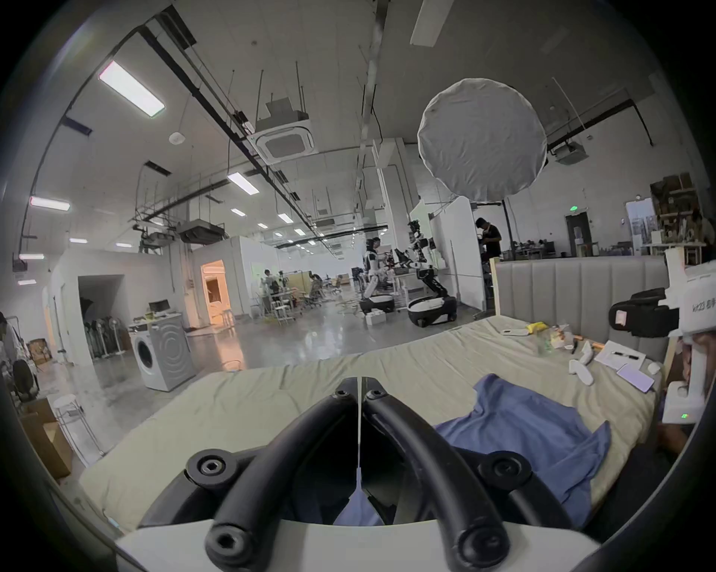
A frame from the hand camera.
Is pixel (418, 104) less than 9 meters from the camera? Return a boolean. true
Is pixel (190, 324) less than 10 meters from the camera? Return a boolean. true
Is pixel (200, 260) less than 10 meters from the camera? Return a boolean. true
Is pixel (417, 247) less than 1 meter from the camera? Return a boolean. false
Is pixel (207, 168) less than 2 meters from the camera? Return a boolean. false
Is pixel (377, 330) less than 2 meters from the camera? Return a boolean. false
